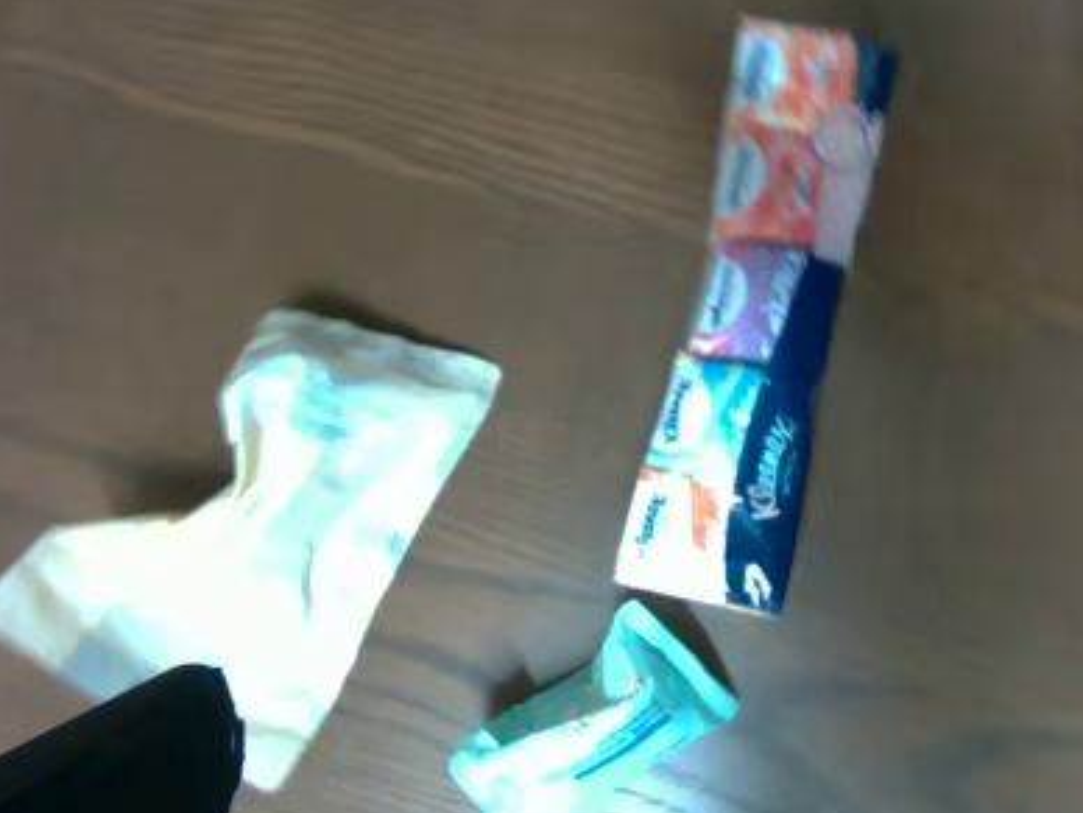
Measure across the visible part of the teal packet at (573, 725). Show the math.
Physical size ≈ 12.1 cm
Opposite edges: (464, 795), (695, 649)
Size in pixels = √((695 − 464)² + (795 − 649)²) = 273 px
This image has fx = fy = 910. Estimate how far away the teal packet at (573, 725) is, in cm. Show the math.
Distance from the camera = focal length × physical size ÷ size in pixels = 910 × 12.1 ÷ 273 = 40.3 cm
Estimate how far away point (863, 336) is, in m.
0.45
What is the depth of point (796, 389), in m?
0.39
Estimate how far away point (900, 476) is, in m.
0.45
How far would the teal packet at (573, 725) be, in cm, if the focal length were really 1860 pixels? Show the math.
Distance from the camera = focal length × physical size ÷ size in pixels = 1860 × 12.1 ÷ 273 = 82.4 cm
